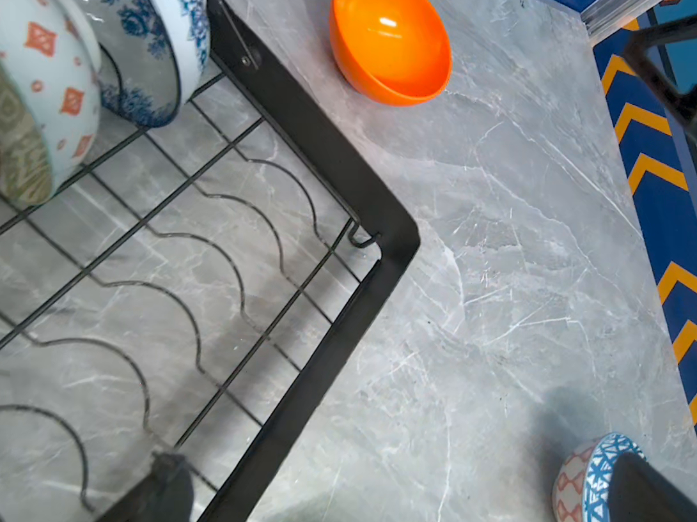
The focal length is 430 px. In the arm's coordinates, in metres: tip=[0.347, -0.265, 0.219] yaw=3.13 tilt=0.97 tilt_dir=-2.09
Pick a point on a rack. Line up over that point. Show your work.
Rack: pixel (59, 414)
Spot straight below the gripper: (199, 432)
Error right in the picture: about -0.066 m
Error up in the picture: about 0.010 m
Picture right, in the arm's axes = (cos(yaw), sin(yaw)) = (cos(3.13), sin(3.13)) = (-1.000, 0.012)
Picture up, in the arm's axes = (-sin(yaw), cos(yaw)) = (-0.012, -1.000)
Move = error right * picture right + error up * picture up = -0.066 * (-1.000, 0.012) + 0.010 * (-0.012, -1.000) = (0.066, -0.011) m
Target = tip + move = (0.347, -0.265) + (0.066, -0.011) = (0.413, -0.276) m
Length of the move = sqrt(0.066^2 + (-0.011)^2) = 0.067 m
Lined up already (within 0.02 m)? 0.067 >= 0.02, so no
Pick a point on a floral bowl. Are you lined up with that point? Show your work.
Floral bowl: pixel (583, 482)
Spot straight below the gripper: (199, 432)
Error right in the picture: about 0.281 m
Error up in the picture: about -0.045 m
Picture right, in the arm's axes = (cos(yaw), sin(yaw)) = (cos(3.13), sin(3.13)) = (-1.000, 0.012)
Picture up, in the arm's axes = (-sin(yaw), cos(yaw)) = (-0.012, -1.000)
Move = error right * picture right + error up * picture up = 0.281 * (-1.000, 0.012) + (-0.045) * (-0.012, -1.000) = (-0.280, 0.048) m
Target = tip + move = (0.347, -0.265) + (-0.280, 0.048) = (0.067, -0.217) m
Length of the move = sqrt((-0.280)^2 + 0.048^2) = 0.284 m
Lined up (within 0.02 m)? 0.284 >= 0.02, so no
